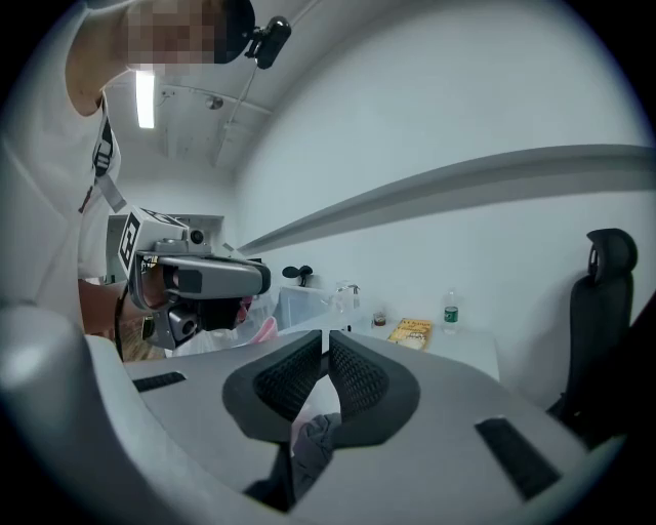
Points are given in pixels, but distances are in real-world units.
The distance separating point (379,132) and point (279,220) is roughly 1.095 m.
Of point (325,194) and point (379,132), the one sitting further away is point (325,194).
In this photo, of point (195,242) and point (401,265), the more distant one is point (401,265).
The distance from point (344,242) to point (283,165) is 0.977 m.
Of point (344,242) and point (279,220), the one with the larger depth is point (279,220).
